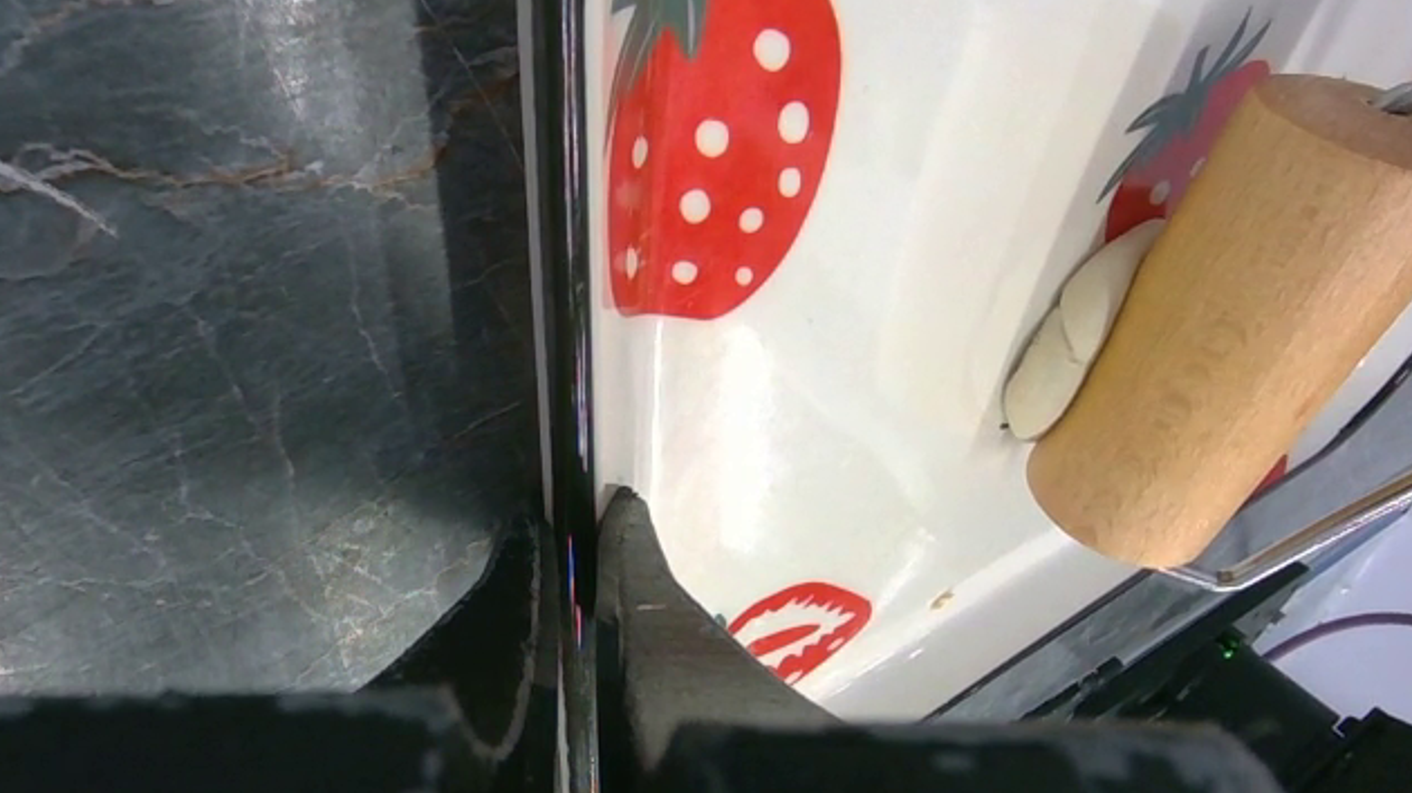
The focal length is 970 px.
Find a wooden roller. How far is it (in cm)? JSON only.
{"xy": [1343, 191], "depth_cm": 15.7}
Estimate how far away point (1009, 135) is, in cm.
16.5
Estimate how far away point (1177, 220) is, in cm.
18.6
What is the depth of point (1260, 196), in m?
0.17
